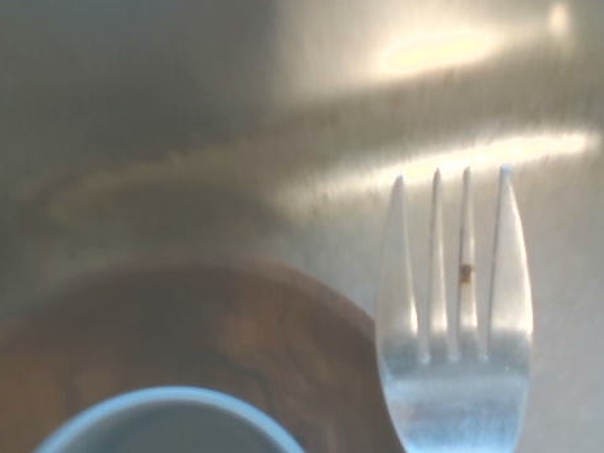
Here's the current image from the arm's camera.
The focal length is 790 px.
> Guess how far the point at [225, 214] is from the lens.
0.323 metres
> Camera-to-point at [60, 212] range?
0.321 metres
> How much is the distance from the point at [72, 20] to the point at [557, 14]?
0.204 metres
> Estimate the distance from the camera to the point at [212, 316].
0.302 metres
